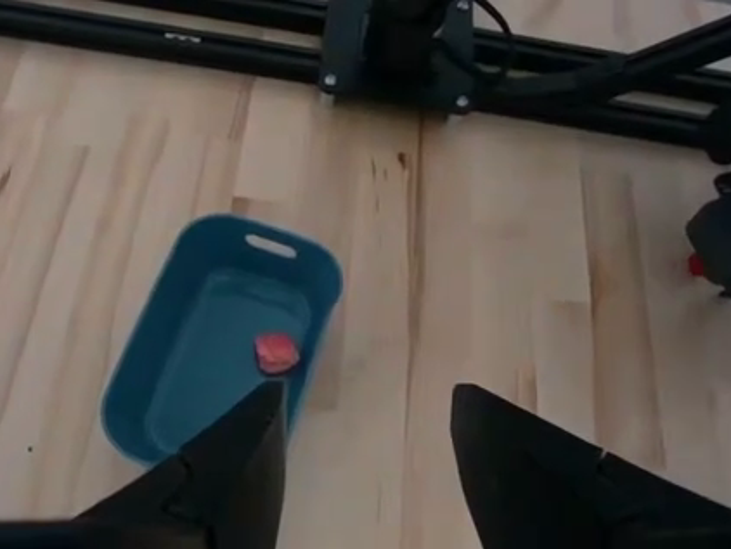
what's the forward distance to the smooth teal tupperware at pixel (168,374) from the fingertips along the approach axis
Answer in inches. Approximately 9.2 inches.
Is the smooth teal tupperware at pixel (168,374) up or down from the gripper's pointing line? Down.
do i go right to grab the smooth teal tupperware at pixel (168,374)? No
